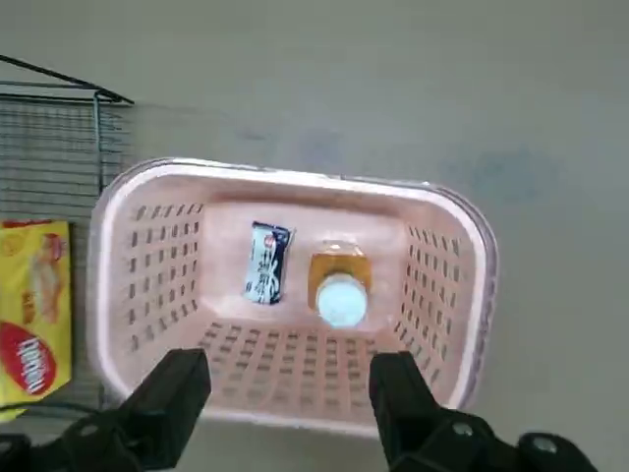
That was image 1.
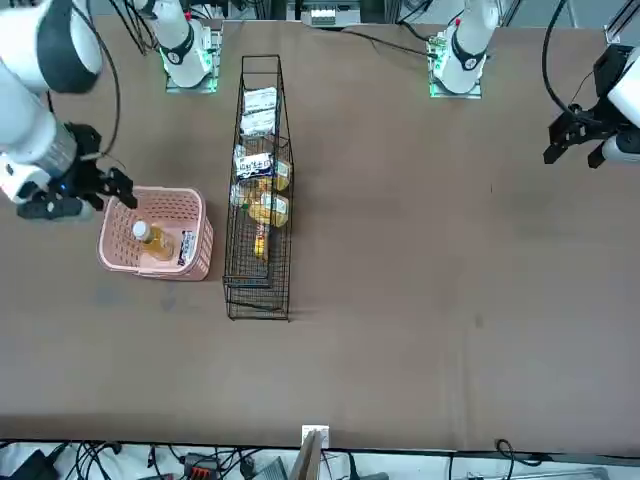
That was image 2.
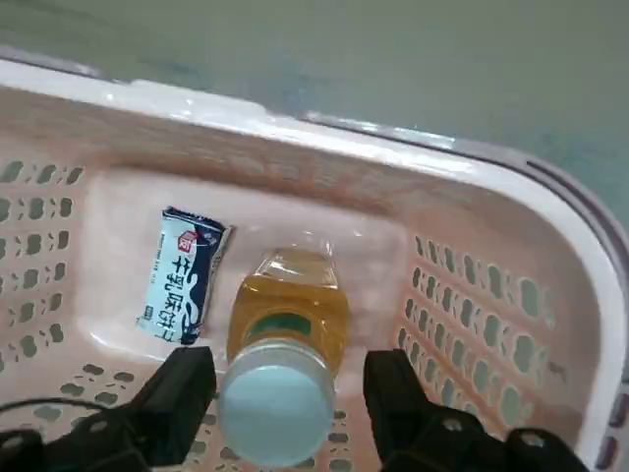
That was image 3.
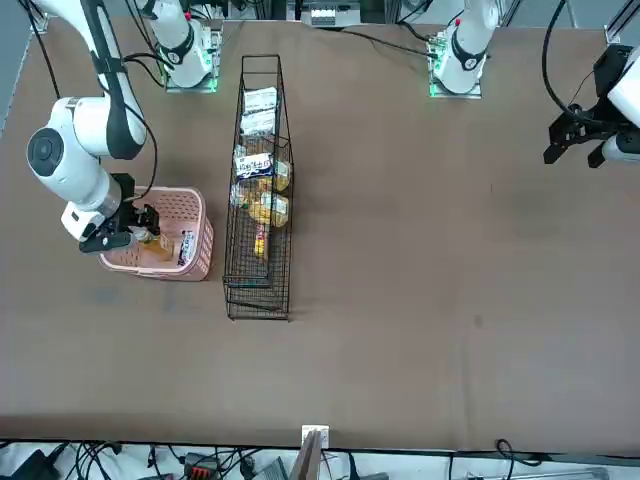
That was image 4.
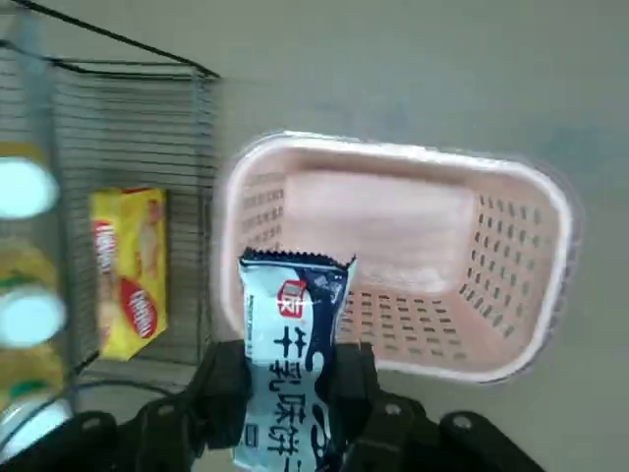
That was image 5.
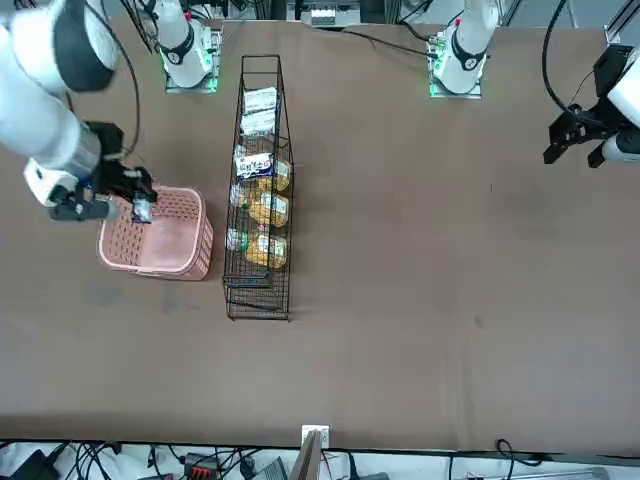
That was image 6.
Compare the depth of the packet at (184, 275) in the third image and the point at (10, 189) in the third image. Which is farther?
the packet at (184, 275) in the third image
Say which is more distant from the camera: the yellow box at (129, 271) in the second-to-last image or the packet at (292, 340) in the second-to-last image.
the yellow box
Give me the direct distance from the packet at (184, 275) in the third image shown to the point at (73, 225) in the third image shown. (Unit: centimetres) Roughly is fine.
8 centimeters
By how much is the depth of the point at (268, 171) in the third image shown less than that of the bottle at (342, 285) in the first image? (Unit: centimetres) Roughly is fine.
5 centimeters
